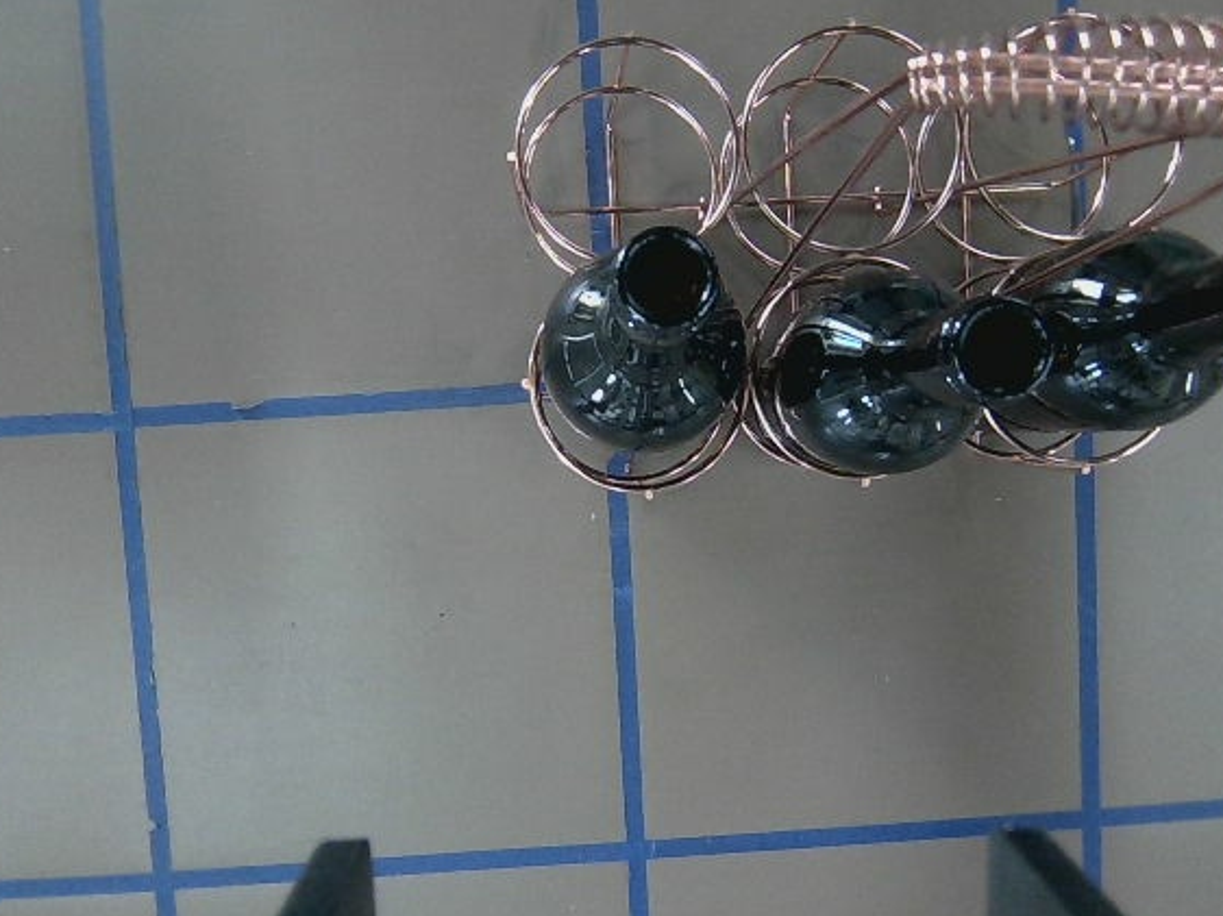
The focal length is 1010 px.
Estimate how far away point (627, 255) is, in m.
0.25
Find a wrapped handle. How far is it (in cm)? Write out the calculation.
Position in the image: (1117, 62)
Edge pixels: (1096, 120), (1102, 18)
Size in pixels = √((1102 - 1096)² + (120 - 18)²) = 102 px
Actual size ≈ 1.7 cm
Depth = focal length × actual size / size in pixels = 1010 × 1.7 / 102 = 16.8 cm
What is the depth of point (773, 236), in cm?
50.3
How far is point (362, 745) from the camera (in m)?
0.52
